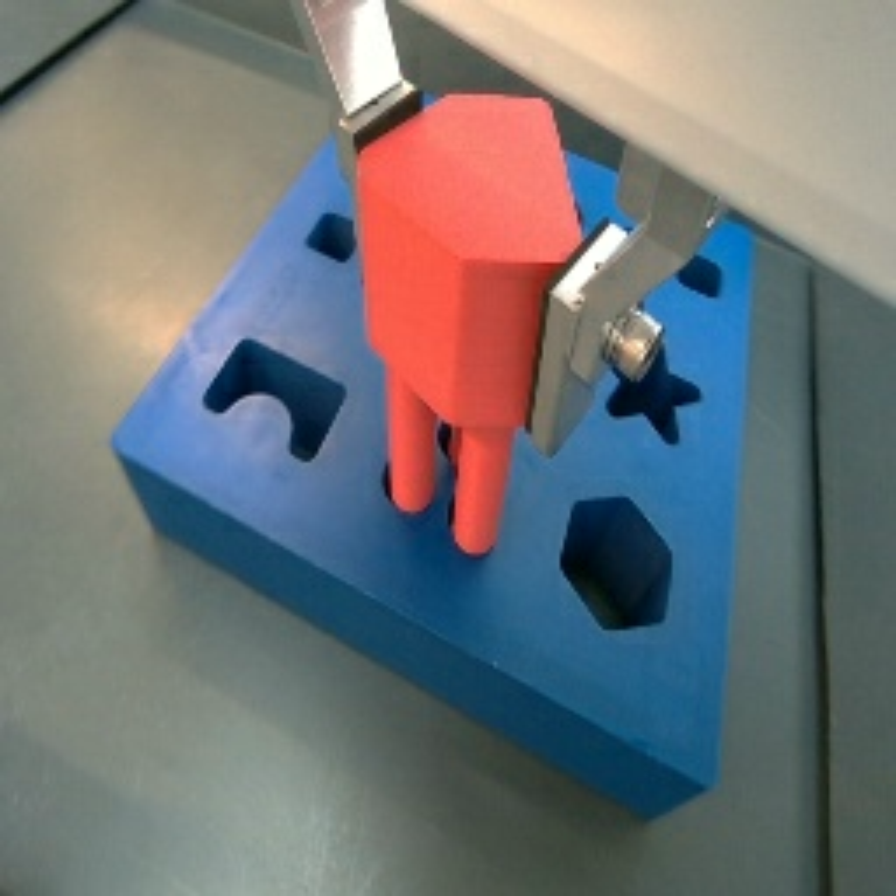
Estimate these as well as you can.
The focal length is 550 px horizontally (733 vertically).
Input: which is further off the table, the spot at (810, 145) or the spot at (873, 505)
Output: The spot at (810, 145)
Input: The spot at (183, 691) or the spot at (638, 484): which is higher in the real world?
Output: The spot at (638, 484)
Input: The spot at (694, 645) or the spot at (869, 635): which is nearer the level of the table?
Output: The spot at (869, 635)
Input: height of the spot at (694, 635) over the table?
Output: 0.049 meters
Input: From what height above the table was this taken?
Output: 0.223 meters
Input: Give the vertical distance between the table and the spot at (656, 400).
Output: 0.036 meters
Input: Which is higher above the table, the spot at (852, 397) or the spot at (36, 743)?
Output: The spot at (852, 397)
